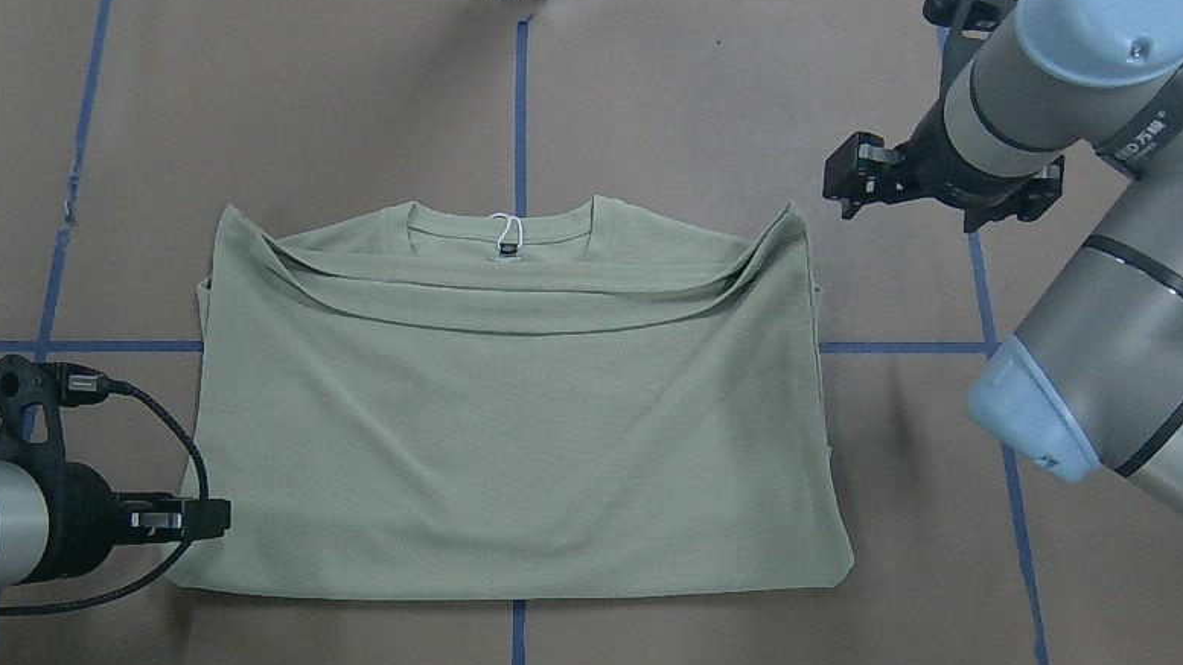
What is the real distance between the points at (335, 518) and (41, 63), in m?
0.542
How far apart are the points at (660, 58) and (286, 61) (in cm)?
35.2
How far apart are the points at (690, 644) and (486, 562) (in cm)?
16.8
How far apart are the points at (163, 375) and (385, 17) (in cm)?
41.6
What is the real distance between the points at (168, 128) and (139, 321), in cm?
20.2
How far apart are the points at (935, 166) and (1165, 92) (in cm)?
16.3
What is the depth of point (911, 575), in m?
0.829
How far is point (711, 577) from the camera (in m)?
0.815
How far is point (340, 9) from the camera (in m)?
1.026
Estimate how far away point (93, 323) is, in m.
0.899
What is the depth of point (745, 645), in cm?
81.6
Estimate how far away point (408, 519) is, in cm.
83.0
